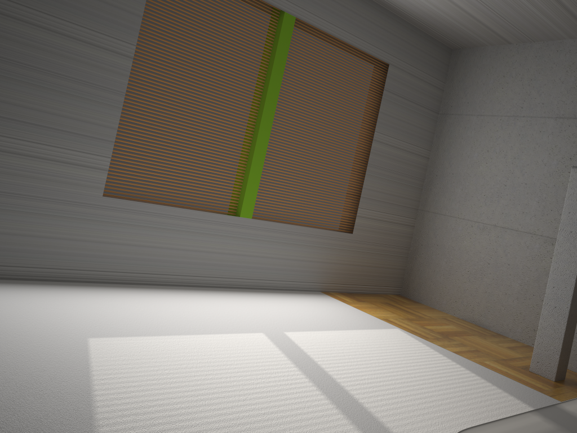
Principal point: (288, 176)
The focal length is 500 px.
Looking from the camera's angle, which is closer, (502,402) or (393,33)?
(502,402)

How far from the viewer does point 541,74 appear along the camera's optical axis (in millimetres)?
5328

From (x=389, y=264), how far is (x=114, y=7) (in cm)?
412

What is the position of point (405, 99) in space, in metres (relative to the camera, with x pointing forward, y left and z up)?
(5.80, -1.36, 0.90)

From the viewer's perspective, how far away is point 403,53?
5670 mm

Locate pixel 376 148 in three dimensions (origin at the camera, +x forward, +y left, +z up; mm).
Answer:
(5595, -991, 315)

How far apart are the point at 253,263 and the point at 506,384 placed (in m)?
2.32

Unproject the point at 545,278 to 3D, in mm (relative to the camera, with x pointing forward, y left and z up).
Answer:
(4934, -2548, -1012)

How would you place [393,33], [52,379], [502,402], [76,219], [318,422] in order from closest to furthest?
[52,379] < [318,422] < [502,402] < [76,219] < [393,33]

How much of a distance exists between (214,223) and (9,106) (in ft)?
6.07

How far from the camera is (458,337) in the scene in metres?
4.61

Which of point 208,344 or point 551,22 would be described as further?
point 551,22

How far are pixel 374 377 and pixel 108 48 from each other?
9.57ft

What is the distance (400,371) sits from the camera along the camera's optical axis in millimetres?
3315

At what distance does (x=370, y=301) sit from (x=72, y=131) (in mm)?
3485

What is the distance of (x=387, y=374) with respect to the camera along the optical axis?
10.5ft

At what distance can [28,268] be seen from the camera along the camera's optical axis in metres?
3.50

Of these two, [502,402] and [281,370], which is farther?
[502,402]

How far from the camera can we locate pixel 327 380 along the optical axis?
287cm

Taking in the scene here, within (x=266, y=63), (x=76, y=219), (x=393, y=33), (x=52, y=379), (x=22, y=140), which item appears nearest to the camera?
(x=52, y=379)

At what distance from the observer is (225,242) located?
4495mm

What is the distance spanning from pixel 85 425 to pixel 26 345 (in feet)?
2.60

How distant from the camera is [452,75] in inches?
243
